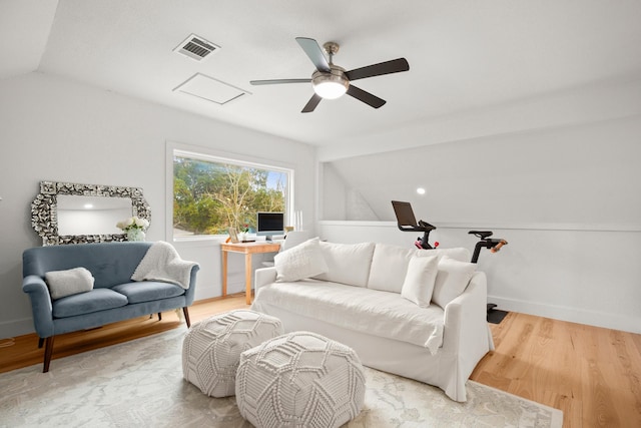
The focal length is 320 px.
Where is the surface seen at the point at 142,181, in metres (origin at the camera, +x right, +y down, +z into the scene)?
(-2.06, -0.37, 3.68)

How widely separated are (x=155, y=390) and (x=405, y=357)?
5.43 ft

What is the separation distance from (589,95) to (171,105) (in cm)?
457

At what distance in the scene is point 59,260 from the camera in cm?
282

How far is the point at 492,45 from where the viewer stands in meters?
2.44

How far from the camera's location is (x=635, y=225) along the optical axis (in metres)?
3.21

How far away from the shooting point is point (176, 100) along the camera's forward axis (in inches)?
143

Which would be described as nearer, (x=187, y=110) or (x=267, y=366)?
(x=267, y=366)

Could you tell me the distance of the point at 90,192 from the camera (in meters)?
3.27

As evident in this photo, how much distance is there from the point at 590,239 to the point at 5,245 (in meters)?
5.80

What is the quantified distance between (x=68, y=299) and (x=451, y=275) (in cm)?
296

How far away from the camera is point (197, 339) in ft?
6.84

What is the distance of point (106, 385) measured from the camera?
209cm

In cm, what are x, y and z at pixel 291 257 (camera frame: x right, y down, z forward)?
(-29, 44, 323)

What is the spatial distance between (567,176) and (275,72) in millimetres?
3560

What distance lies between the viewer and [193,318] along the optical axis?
11.4 ft

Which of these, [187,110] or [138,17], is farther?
[187,110]

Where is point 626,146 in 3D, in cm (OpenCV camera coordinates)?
(321, -71, 333)

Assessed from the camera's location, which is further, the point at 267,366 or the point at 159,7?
the point at 159,7

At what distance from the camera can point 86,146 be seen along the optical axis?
3.28 metres

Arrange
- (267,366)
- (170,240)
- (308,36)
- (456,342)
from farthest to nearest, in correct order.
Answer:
(170,240)
(308,36)
(456,342)
(267,366)

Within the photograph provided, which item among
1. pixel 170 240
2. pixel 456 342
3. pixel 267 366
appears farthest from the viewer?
pixel 170 240

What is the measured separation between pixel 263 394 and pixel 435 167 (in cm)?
406
